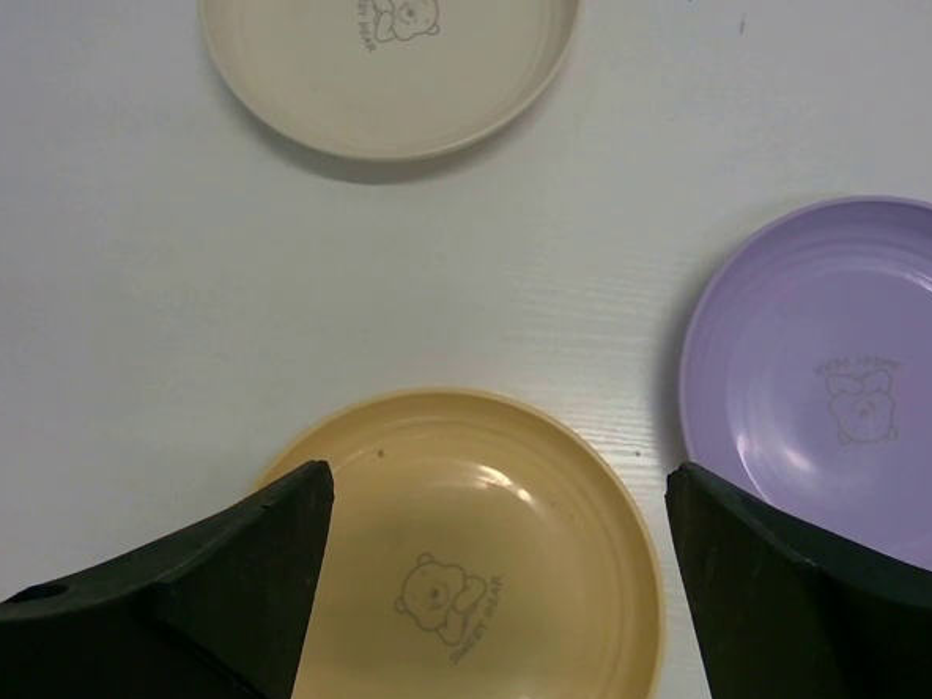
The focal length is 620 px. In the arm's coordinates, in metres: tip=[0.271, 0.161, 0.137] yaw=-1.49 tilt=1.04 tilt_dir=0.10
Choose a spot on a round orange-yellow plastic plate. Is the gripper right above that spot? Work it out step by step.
Round orange-yellow plastic plate: pixel (488, 610)
Where the gripper would land: (508, 488)
Offset right in the picture: about -0.009 m
Offset up in the picture: about -0.055 m
Picture right, in the arm's axes = (cos(yaw), sin(yaw)) = (cos(-1.49), sin(-1.49)) = (0.081, -0.997)
Picture up, in the arm's axes = (-sin(yaw), cos(yaw)) = (0.997, 0.081)
Move = offset right * picture right + offset up * picture up = -0.009 * (0.081, -0.997) + (-0.055) * (0.997, 0.081) = (-0.056, 0.005) m
Target = tip + move = (0.271, 0.161) + (-0.056, 0.005) = (0.215, 0.166) m
Distance to move = sqrt((-0.056)^2 + 0.005^2) = 0.056 m
Lined up (within 0.02 m)? 0.056 >= 0.02, so no
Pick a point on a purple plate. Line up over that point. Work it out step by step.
Purple plate: pixel (841, 366)
Where the gripper would land: (508, 488)
Offset right in the picture: about 0.166 m
Offset up in the picture: about 0.058 m
Picture right, in the arm's axes = (cos(yaw), sin(yaw)) = (cos(-1.49), sin(-1.49)) = (0.081, -0.997)
Picture up, in the arm's axes = (-sin(yaw), cos(yaw)) = (0.997, 0.081)
Move = offset right * picture right + offset up * picture up = 0.166 * (0.081, -0.997) + 0.058 * (0.997, 0.081) = (0.071, -0.161) m
Target = tip + move = (0.271, 0.161) + (0.071, -0.161) = (0.342, 0.000) m
Distance to move = sqrt(0.071^2 + (-0.161)^2) = 0.176 m
Lined up before moving (within 0.02 m)? 0.176 >= 0.02, so no
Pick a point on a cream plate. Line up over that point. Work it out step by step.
Cream plate: pixel (362, 79)
Where the gripper would land: (508, 488)
Offset right in the picture: about -0.076 m
Offset up in the picture: about 0.216 m
Picture right, in the arm's axes = (cos(yaw), sin(yaw)) = (cos(-1.49), sin(-1.49)) = (0.081, -0.997)
Picture up, in the arm's axes = (-sin(yaw), cos(yaw)) = (0.997, 0.081)
Move = offset right * picture right + offset up * picture up = -0.076 * (0.081, -0.997) + 0.216 * (0.997, 0.081) = (0.209, 0.093) m
Target = tip + move = (0.271, 0.161) + (0.209, 0.093) = (0.480, 0.254) m
Distance to move = sqrt(0.209^2 + 0.093^2) = 0.229 m
Lined up before moving (within 0.02 m)? 0.229 >= 0.02, so no
